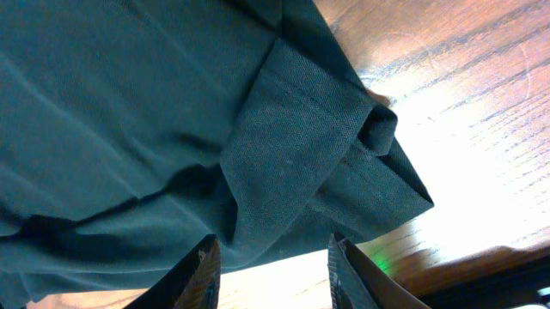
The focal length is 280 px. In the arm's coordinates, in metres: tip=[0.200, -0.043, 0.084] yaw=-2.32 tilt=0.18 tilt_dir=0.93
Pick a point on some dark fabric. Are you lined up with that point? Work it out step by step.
Dark fabric: at (195, 127)
Going straight down, the gripper lands at: (299, 148)
Gap right in the picture ≈ -0.073 m
Gap up in the picture ≈ 0.005 m
Picture right, in the arm's axes = (cos(yaw), sin(yaw)) = (cos(-2.32), sin(-2.32)) = (-0.681, -0.732)
Picture up, in the arm's axes = (-sin(yaw), cos(yaw)) = (0.732, -0.681)
Move = gap right · picture right + gap up · picture up = -0.073 · (-0.681, -0.732) + 0.005 · (0.732, -0.681) = (0.053, 0.050) m
Goal = tip + move = (0.200, -0.043) + (0.053, 0.050) = (0.253, 0.007) m
Length of the move = √(0.053² + 0.050²) = 0.073 m
Lined up (within 0.02 m)? 0.073 ≥ 0.02, so no
